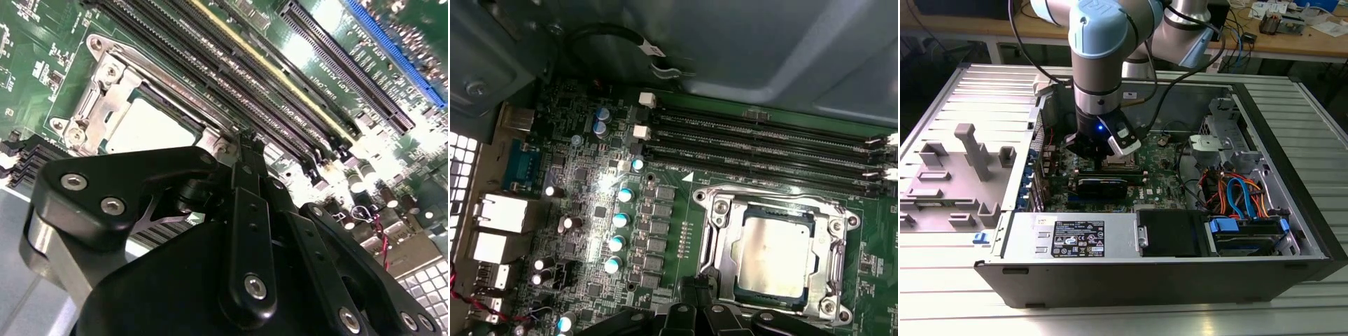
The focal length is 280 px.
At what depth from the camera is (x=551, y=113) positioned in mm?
177

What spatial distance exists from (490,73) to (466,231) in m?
0.080

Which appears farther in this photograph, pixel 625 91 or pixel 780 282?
pixel 625 91

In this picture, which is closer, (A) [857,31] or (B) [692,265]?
(A) [857,31]

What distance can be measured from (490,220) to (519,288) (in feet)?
0.168

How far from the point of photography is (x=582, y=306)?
0.537ft

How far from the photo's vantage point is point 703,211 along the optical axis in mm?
169

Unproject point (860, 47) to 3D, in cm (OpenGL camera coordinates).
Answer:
(7.5, 5.0, -10.9)

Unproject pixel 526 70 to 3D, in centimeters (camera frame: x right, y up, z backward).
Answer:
(-6.5, 4.5, -12.2)

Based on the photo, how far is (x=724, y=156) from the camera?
17.2 centimetres

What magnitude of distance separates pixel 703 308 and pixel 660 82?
128 millimetres

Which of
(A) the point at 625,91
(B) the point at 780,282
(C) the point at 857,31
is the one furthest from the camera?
(A) the point at 625,91

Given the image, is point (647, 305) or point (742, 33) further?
point (647, 305)

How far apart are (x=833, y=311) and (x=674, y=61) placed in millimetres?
167

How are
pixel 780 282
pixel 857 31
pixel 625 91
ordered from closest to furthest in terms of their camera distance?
pixel 857 31 < pixel 780 282 < pixel 625 91

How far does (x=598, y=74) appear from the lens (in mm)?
171

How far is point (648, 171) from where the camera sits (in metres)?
0.173

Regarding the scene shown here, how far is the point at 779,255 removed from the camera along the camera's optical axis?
15.9 cm

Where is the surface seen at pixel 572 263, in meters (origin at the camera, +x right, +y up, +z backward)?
(-0.060, -0.055, -0.165)

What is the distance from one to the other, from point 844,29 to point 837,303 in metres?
0.144

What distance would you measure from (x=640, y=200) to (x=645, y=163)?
23mm

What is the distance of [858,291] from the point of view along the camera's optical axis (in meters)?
0.164

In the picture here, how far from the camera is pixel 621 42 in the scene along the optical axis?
0.135 m
